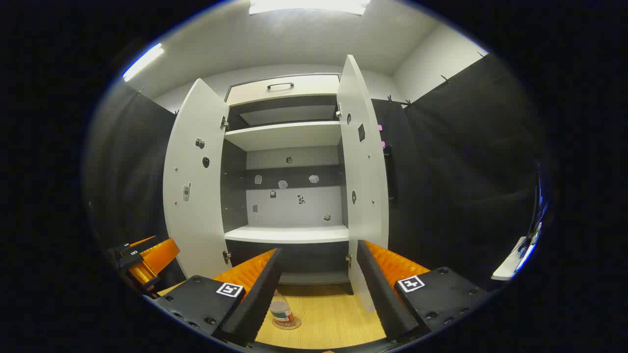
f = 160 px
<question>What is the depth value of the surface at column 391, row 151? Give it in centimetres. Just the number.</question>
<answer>104.8</answer>
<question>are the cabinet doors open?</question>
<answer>yep, both are open</answer>
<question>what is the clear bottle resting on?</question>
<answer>it's on the light wood surface.</answer>
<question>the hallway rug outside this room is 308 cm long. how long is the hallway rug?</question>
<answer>the hallway rug is 308 cm long.</answer>
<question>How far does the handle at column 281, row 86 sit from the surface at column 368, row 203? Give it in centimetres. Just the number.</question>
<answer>64.7</answer>
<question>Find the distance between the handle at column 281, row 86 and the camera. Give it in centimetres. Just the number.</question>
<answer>57.4</answer>
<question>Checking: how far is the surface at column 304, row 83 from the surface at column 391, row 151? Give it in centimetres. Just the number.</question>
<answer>81.6</answer>
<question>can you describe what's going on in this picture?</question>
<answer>a fisheye view shows a pale cabinet with both doors swung open and mostly empty shelves inside, with dark stickers or marks on its doors and back. black and orange gripper parts reach in from the bottom, over a light wood surface with a clear bottle on it. dark curtains or panels hang on both sides.</answer>
